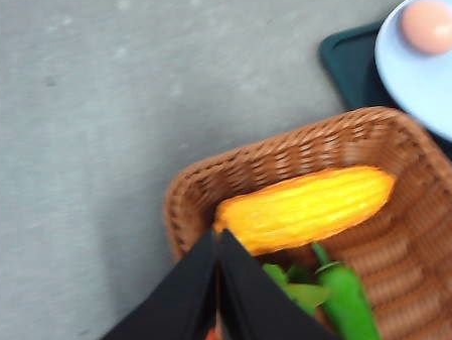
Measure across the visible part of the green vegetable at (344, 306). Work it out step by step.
Real size ≈ 2.9 cm
Endpoints: (325, 313), (367, 299)
Size in pixels = sqrt((367 - 325)^2 + (313 - 299)^2) = 44 px
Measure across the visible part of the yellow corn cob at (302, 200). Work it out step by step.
Real size ≈ 4.6 cm
Endpoints: (296, 178), (315, 240)
Size in pixels = sqrt((315 - 296)^2 + (240 - 178)^2) = 65 px
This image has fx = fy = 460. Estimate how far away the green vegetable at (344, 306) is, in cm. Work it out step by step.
Depth = focal length * real size / size in pixels = 460 * 2.9 / 44 = 30.3 cm
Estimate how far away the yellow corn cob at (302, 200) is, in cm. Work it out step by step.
Depth = focal length * real size / size in pixels = 460 * 4.6 / 65 = 32.6 cm
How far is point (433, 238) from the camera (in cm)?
32.6
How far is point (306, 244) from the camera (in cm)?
33.7
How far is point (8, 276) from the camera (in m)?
0.366
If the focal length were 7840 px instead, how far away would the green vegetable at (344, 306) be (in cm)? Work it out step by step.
Depth = focal length * real size / size in pixels = 7840 * 2.9 / 44 = 516.7 cm
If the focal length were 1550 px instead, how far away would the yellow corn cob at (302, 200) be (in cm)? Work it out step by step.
Depth = focal length * real size / size in pixels = 1550 * 4.6 / 65 = 109.7 cm
